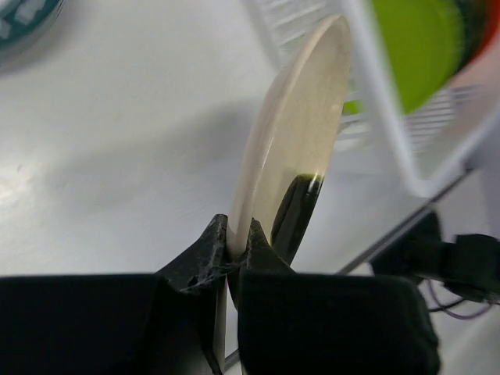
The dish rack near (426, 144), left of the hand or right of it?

right

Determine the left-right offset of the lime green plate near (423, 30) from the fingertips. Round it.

7 in right

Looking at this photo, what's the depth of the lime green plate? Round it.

around 11 in

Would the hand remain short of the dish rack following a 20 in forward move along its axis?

no

